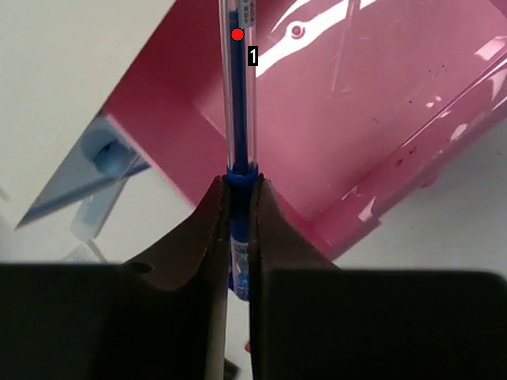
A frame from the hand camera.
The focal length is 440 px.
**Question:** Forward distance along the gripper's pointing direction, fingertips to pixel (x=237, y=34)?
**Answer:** 1.1 centimetres

